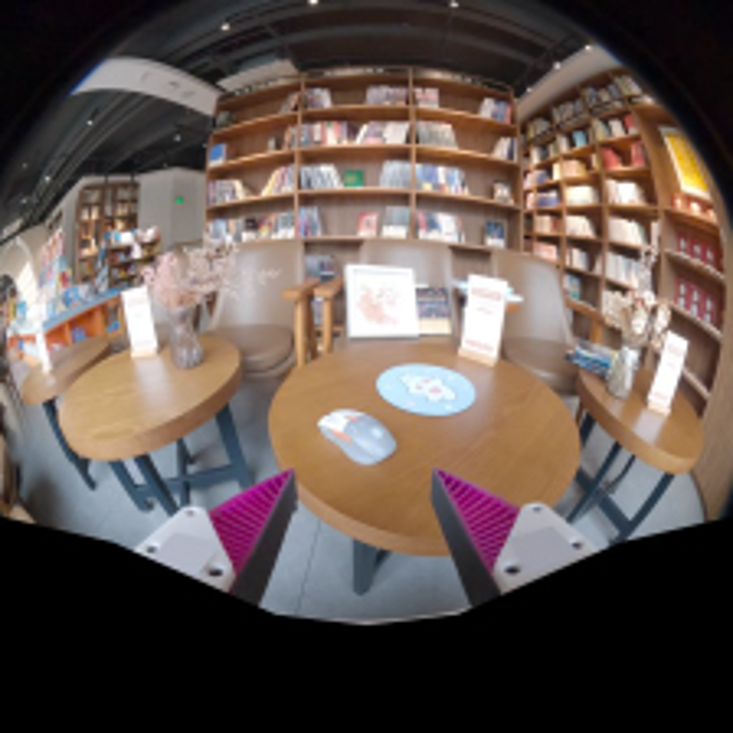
Query: What's the depth of the pale computer mouse in this frame in mm? Answer in JSON.
Result: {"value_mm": 392}
Query: Between the point at [197, 194] and the point at [404, 325], which is further from where the shot was taken? Answer in JSON.
Result: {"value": "point at [197, 194]"}
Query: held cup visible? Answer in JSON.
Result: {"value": false}
Query: Does this frame include the round wooden table? Answer in JSON.
Result: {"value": true}
